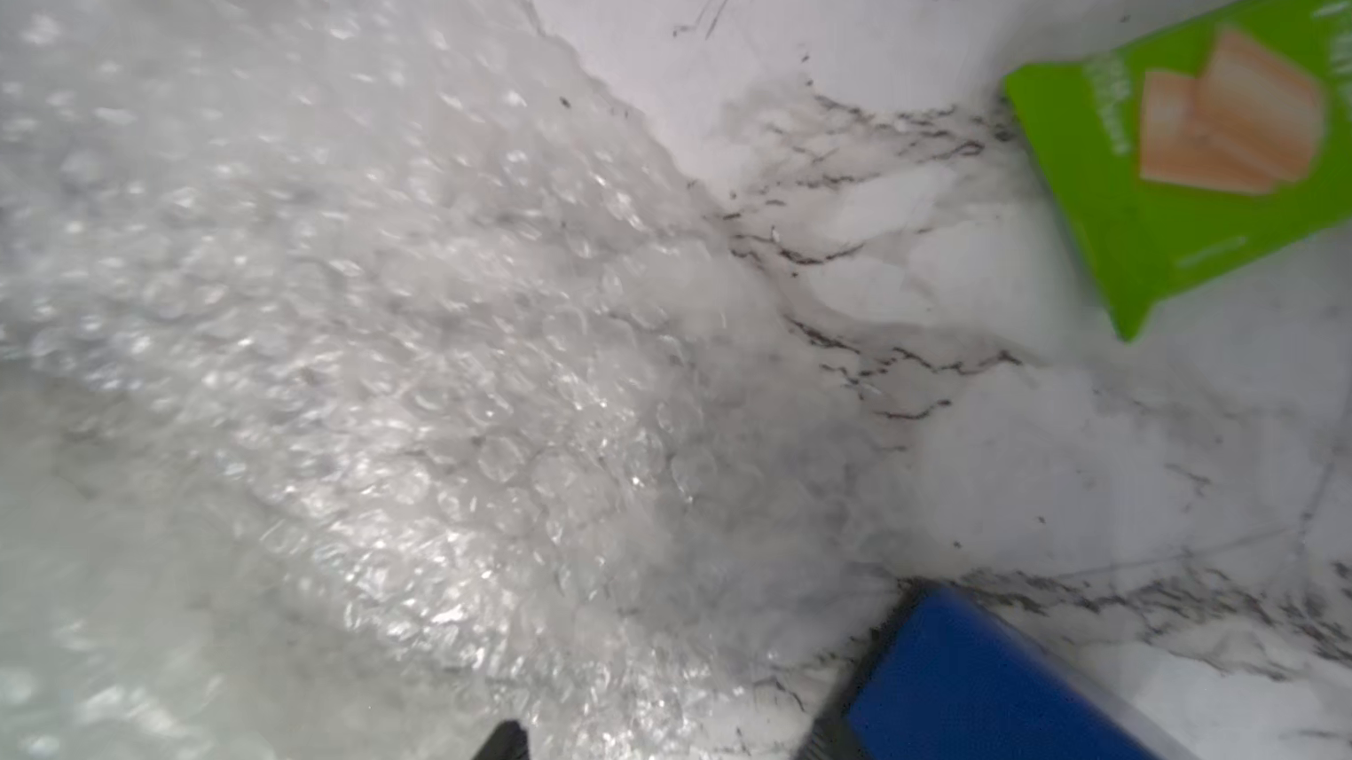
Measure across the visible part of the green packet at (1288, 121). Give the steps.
True size ≈ 4.3 cm
Edge pixels: (1238, 4), (1332, 224)
Size in pixels = √((1332 - 1238)² + (224 - 4)²) = 239 px
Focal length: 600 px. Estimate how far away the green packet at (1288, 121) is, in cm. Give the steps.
Depth = focal length × true size / size in pixels = 600 × 4.3 / 239 = 10.8 cm
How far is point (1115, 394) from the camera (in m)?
0.134
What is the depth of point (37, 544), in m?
0.131
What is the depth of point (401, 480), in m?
0.132
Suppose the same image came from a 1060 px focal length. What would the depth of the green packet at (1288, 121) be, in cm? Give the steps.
Depth = focal length × true size / size in pixels = 1060 × 4.3 / 239 = 19.1 cm
